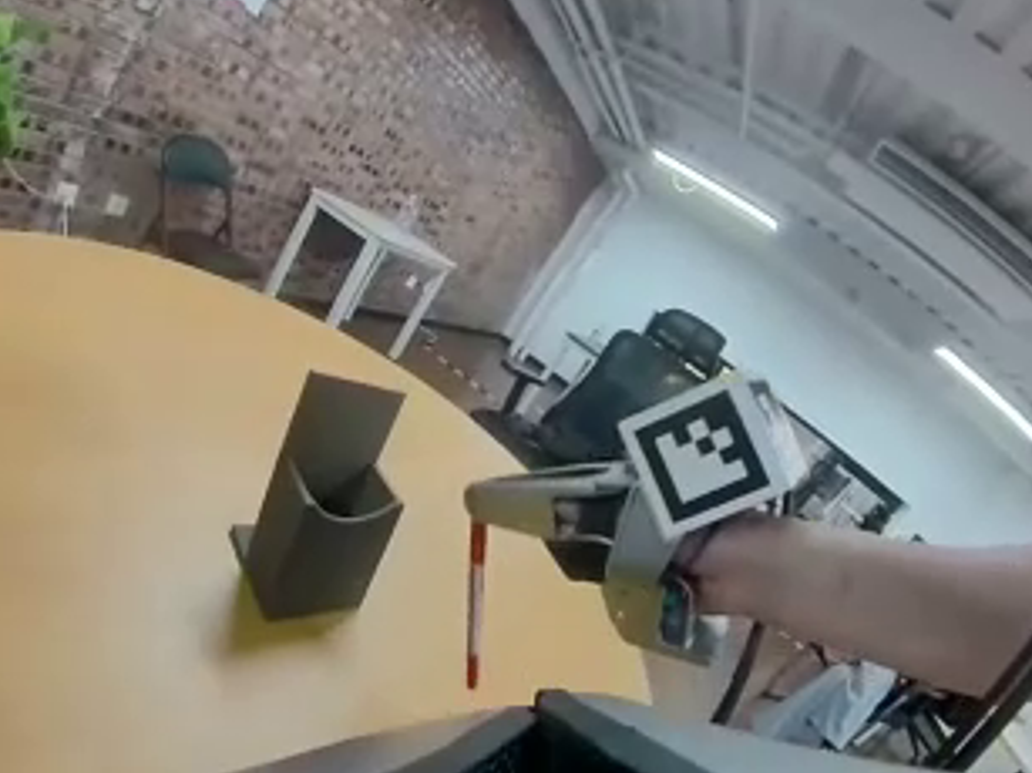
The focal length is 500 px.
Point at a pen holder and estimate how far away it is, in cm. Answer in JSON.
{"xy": [337, 472], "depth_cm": 35.2}
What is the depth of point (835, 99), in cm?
234.6
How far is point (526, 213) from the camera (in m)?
4.43
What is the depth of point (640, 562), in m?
0.27
